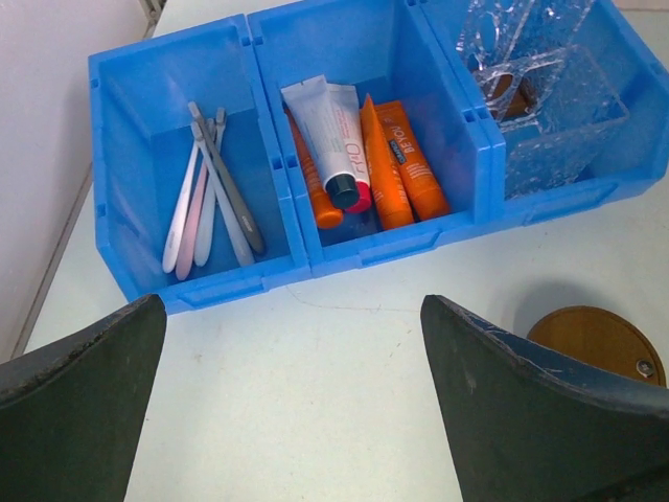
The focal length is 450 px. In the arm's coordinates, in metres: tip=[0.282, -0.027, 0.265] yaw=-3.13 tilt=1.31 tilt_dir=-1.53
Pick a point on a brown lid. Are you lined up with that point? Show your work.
Brown lid: pixel (583, 332)
Going straight down, the gripper lands at: (326, 401)
Offset right in the image ≈ 0.209 m
Offset up in the image ≈ 0.046 m
Image right, in the arm's axes = (cos(yaw), sin(yaw)) = (cos(-3.13), sin(-3.13)) = (-1.000, -0.012)
Image up, in the arm's axes = (-sin(yaw), cos(yaw)) = (0.012, -1.000)
Move = offset right × image right + offset up × image up = 0.209 × (-1.000, -0.012) + 0.046 × (0.012, -1.000) = (-0.208, -0.049) m
New position = tip + move = (0.282, -0.027) + (-0.208, -0.049) = (0.074, -0.076) m
Length of the move = √((-0.208)² + (-0.049)²) = 0.214 m
Lined up (within 0.02 m)? 0.214 ≥ 0.02, so no
